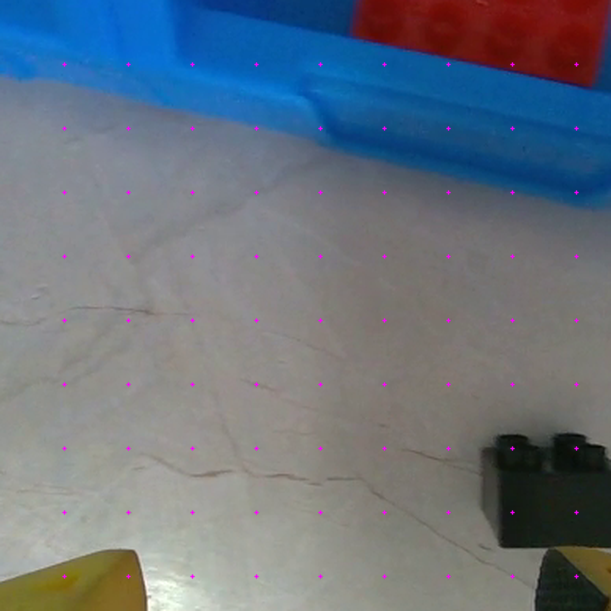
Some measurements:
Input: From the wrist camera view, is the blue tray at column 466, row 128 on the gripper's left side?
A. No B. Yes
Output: A.
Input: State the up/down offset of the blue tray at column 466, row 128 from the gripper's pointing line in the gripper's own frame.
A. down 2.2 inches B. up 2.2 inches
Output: B.
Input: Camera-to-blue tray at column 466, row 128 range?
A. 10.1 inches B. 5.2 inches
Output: B.
